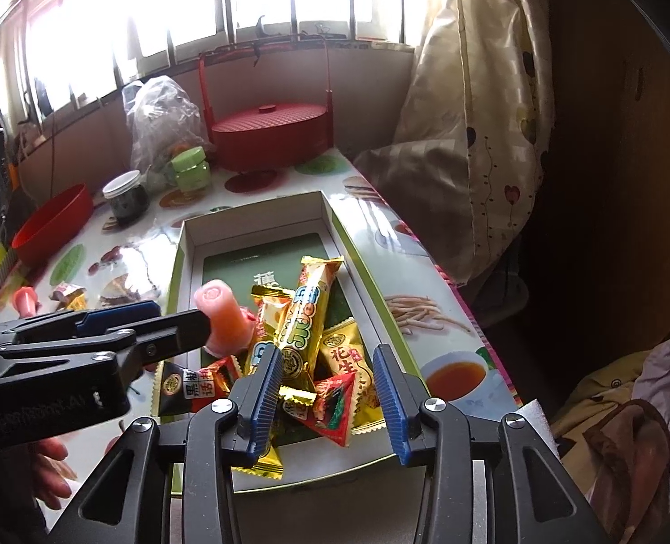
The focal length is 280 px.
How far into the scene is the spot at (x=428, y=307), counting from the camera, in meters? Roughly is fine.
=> About 0.21 meters.
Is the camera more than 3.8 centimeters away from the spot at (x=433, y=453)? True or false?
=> True.
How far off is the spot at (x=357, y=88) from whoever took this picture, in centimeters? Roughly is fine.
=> About 56 centimeters.
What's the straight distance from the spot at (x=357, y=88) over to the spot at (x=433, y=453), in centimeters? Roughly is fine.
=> About 71 centimeters.
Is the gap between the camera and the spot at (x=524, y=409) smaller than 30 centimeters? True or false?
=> True.
